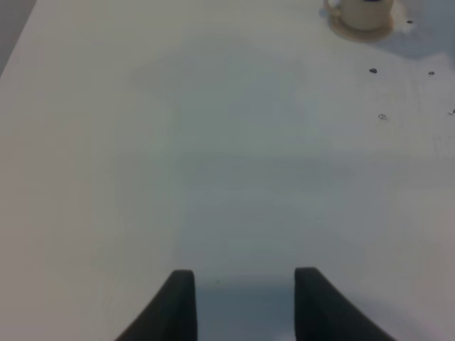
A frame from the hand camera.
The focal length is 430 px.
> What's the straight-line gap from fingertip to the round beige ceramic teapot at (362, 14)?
42.7 centimeters, roughly.
